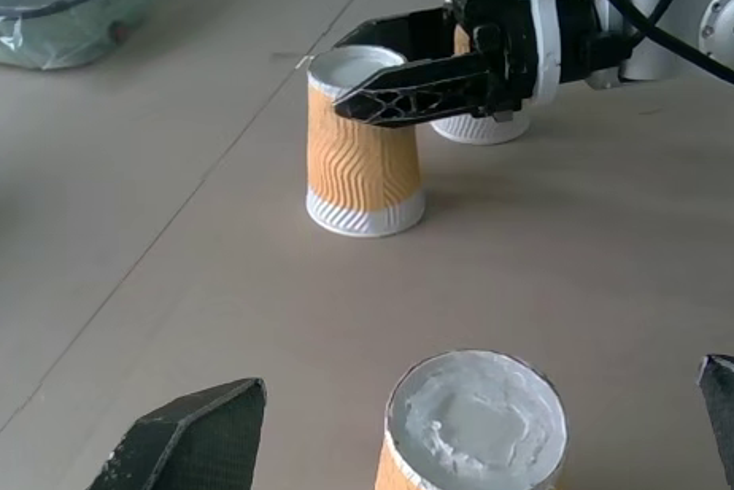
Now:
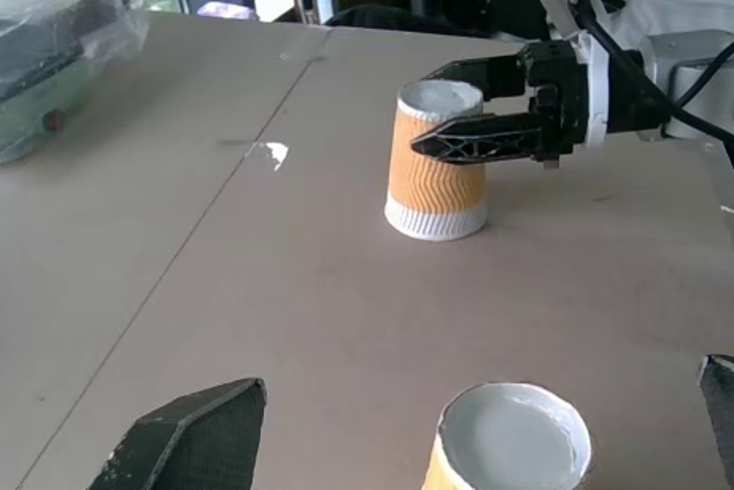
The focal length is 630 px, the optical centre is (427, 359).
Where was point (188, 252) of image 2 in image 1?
[239, 146]
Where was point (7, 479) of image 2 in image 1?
[68, 325]
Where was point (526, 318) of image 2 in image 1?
[560, 214]
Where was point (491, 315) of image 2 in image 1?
[526, 210]
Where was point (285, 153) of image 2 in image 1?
hidden
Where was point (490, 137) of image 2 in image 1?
moved
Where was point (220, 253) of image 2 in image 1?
[269, 149]
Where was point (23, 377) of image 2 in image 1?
[84, 245]
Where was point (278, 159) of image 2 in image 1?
hidden
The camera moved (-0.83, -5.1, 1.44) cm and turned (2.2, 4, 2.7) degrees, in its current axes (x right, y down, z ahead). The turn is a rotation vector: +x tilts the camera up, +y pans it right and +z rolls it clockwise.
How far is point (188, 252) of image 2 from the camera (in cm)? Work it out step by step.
Match in image 1: (239, 146)
Lens distortion: small
With the camera's turn undone = (239, 146) rotated by (-2.2, -4, -2.7) degrees = (183, 178)
Disparity in y = 178 − 252 = -74 px
Pixels from centre = 178 − 359 = -181 px
Depth = (focal length × move down − pixels from centre × move ahead) ÷ disparity = (630 × (-5.1) − (-181) × 1.44) ÷ (-74) = (-3213 − (-260.64)) ÷ (-74) = -2952.36 ÷ (-74) = 39.9 cm
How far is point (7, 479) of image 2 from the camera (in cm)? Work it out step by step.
Match in image 1: (68, 325)
Lens distortion: too large to triangulate
Depth by eye ≈ 27.9 cm
